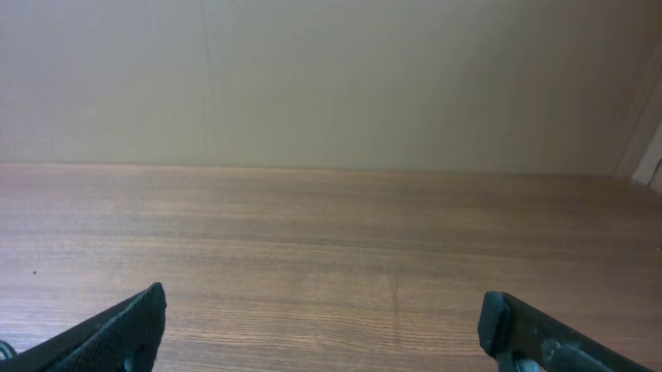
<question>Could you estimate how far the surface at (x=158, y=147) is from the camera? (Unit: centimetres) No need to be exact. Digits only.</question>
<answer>63</answer>
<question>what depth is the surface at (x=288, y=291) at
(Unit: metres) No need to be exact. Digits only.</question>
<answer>0.35</answer>
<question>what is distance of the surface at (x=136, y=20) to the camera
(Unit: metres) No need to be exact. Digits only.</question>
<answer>0.54</answer>
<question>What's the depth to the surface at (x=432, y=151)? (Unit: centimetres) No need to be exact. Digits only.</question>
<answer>62</answer>
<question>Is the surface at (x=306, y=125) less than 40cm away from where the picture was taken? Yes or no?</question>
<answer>No.</answer>
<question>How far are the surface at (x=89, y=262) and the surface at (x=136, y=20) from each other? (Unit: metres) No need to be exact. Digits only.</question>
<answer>0.39</answer>
